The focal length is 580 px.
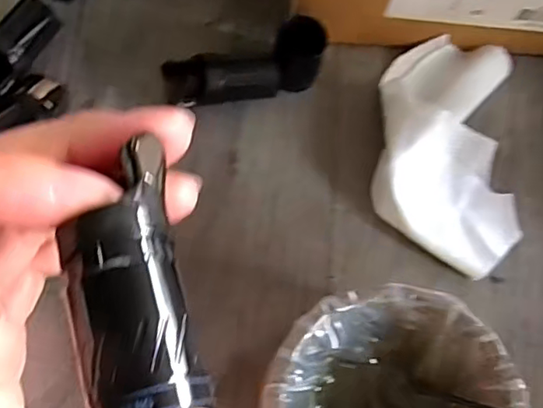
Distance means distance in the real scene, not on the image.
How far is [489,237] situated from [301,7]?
132mm

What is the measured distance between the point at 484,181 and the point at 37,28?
217 millimetres

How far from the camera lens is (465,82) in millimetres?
281

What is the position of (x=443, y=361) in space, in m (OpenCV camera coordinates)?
(0.061, 0.056, 0.209)

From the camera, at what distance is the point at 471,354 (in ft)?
0.663

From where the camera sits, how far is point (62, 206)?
0.107m

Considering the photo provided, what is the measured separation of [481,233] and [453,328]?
0.239 ft

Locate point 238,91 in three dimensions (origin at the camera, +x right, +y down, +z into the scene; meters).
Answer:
(-0.015, -0.051, 0.268)

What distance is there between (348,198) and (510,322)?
0.087 metres

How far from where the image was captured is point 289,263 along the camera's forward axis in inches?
10.06

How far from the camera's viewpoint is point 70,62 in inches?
10.99

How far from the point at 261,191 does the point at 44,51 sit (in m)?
0.122

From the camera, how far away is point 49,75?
0.274m

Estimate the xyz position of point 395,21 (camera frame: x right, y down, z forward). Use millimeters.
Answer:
(56, -83, 275)

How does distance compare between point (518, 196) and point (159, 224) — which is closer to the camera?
point (159, 224)

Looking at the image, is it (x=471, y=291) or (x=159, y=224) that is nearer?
(x=159, y=224)

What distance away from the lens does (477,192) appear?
271mm

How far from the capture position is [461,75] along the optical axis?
0.927 ft

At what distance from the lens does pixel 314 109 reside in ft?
0.921

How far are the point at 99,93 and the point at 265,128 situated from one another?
0.079 metres
